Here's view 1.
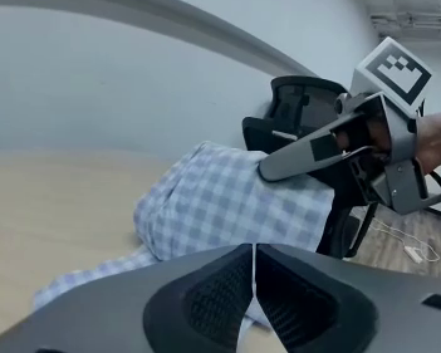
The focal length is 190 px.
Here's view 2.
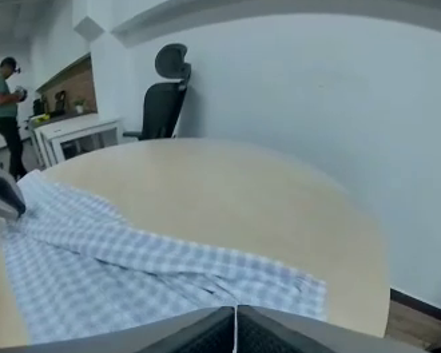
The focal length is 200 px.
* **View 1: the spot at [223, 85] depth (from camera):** 48.4 inches.
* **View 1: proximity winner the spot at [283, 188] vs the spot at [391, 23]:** The spot at [283, 188].
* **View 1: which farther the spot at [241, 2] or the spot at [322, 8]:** The spot at [322, 8].
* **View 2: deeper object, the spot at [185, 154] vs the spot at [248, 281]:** The spot at [185, 154].
